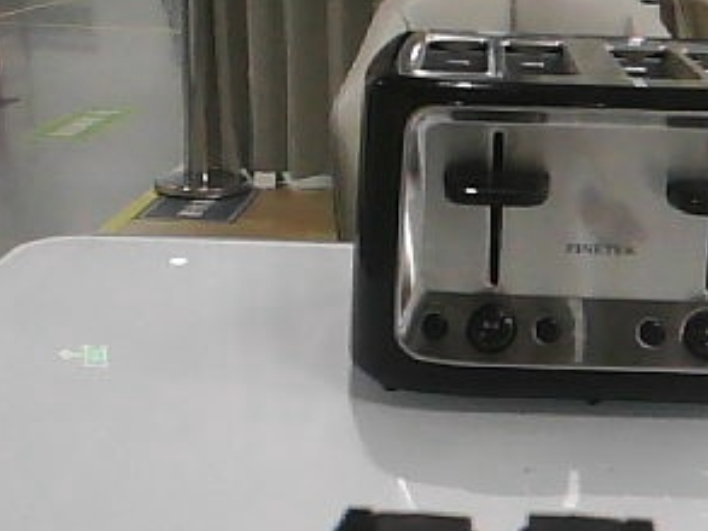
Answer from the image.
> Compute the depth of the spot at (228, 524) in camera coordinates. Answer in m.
0.53 m
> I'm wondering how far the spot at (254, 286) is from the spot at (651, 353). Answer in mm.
333 mm
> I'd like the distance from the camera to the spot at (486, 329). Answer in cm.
62 cm
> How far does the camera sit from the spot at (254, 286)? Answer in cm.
86 cm
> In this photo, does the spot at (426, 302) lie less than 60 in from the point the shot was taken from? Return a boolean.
true
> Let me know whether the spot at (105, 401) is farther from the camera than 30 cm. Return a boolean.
true
